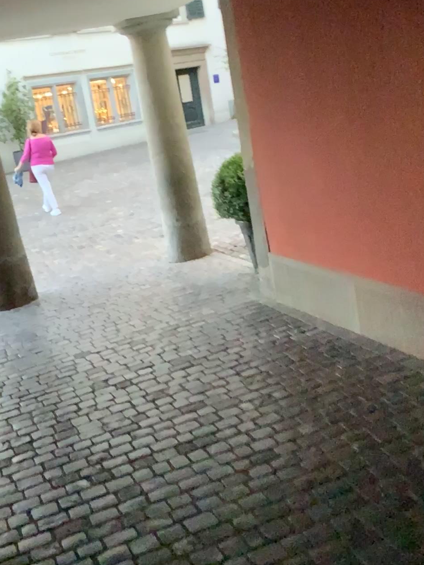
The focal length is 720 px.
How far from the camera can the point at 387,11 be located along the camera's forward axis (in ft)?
10.2

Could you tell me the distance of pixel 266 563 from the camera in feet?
7.23

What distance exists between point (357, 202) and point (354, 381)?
0.94m

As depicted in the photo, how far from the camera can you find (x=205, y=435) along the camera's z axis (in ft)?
10.2

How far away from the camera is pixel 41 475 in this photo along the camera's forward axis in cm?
297

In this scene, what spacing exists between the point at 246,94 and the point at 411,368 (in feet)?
6.79

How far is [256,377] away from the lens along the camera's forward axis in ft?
11.9

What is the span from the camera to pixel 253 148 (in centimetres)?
466

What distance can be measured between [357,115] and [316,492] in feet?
6.17

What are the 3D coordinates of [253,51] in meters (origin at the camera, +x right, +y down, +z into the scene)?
(0.25, -1.40, 4.32)

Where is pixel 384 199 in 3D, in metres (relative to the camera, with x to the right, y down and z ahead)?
(0.84, -0.41, 3.52)

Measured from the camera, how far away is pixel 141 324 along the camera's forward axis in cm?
489

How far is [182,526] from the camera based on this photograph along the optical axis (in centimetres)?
246

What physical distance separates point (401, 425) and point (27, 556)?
59.6 inches

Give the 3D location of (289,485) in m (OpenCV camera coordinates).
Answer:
(0.28, 0.73, 2.60)

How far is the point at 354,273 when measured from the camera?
395 centimetres
